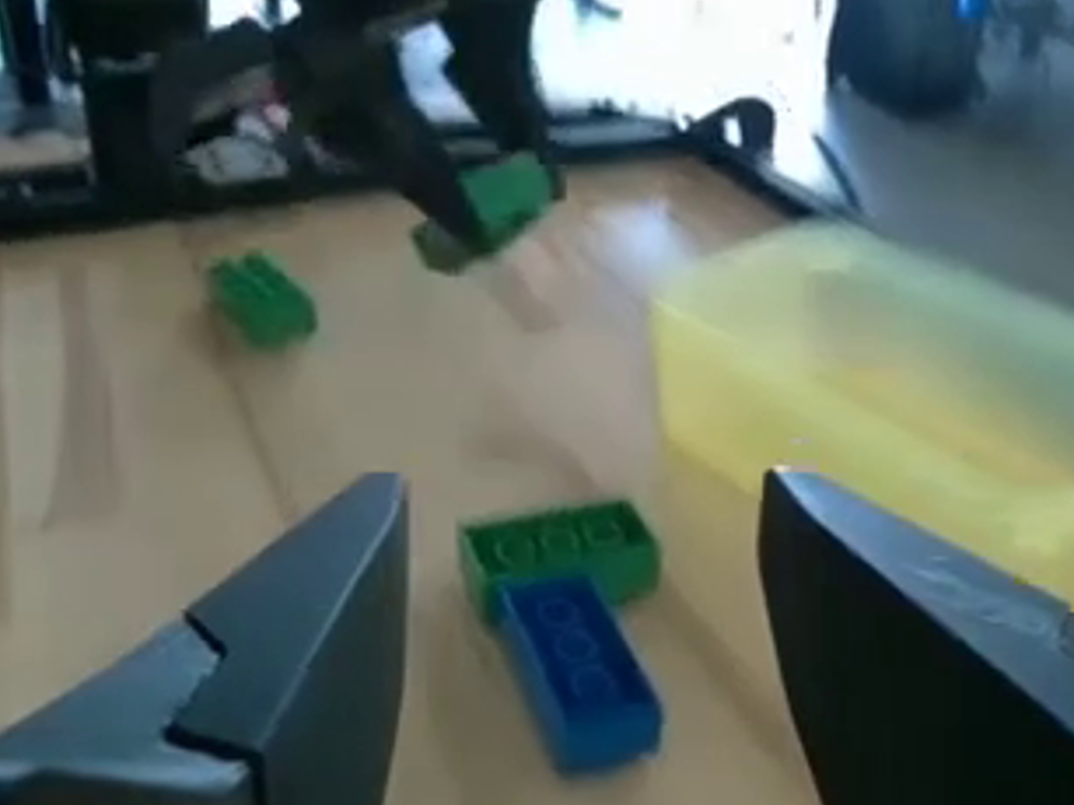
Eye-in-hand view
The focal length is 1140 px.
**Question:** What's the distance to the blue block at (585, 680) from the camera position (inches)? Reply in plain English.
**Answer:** The blue block at (585, 680) appears at a camera distance of 13.2 inches.

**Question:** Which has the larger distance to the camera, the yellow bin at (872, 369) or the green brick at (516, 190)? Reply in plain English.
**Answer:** Of the yellow bin at (872, 369) and the green brick at (516, 190), the one sitting further away is the yellow bin.

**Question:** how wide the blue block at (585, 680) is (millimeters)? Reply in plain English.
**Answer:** Measured across, the blue block at (585, 680) comes to 35 millimeters.

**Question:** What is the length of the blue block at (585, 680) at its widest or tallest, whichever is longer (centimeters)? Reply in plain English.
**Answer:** End to end, the blue block at (585, 680) spans about 6.4 centimeters.

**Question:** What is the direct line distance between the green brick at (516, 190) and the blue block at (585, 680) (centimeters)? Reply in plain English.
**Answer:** Between the green brick at (516, 190) and the blue block at (585, 680), the distance is 16.8 centimeters.

